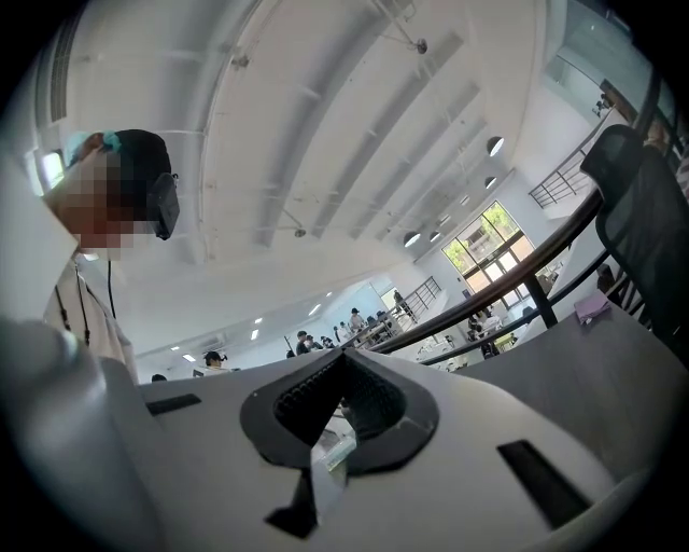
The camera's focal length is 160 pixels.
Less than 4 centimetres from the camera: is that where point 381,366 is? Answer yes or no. No.
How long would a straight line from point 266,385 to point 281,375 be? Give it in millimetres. A string stretched from point 266,385 to point 281,375 would measure 10 millimetres.
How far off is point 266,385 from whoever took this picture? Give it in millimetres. The distance between the lens and point 266,385 is 67 millimetres.
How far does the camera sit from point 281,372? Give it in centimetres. The distance from the camera to point 281,372 is 7.9 centimetres.
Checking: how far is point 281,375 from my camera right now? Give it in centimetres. Relative to the camera, point 281,375 sits at a depth of 7.6 centimetres.
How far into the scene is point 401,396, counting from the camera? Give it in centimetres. The distance from the camera to point 401,396 is 6.3 centimetres.
